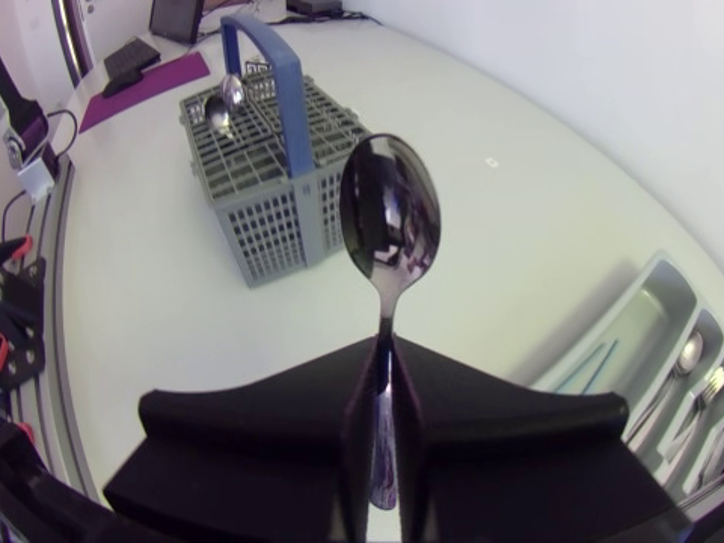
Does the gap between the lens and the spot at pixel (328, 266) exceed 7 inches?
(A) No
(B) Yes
B
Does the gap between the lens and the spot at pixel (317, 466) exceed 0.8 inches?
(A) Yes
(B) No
A
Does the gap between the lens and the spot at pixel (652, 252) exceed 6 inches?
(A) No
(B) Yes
B
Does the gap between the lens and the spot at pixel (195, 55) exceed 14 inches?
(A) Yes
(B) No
A
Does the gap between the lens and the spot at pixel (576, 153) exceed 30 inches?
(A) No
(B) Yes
A
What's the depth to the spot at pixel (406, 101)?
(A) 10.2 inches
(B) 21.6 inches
B
